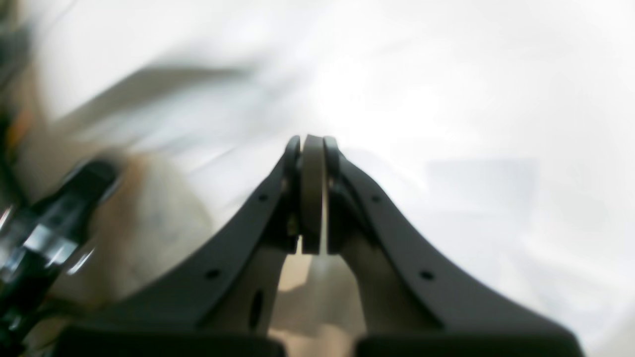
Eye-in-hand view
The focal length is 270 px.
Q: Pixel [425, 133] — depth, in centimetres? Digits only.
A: 17.4
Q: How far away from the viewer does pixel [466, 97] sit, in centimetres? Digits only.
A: 15.8
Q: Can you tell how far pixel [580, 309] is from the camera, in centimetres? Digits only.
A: 15.5
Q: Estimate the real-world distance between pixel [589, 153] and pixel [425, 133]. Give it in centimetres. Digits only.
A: 8.1
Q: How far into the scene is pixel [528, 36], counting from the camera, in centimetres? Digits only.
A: 13.8
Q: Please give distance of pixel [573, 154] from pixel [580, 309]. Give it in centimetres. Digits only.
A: 9.1
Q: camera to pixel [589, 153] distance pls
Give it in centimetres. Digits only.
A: 13.8
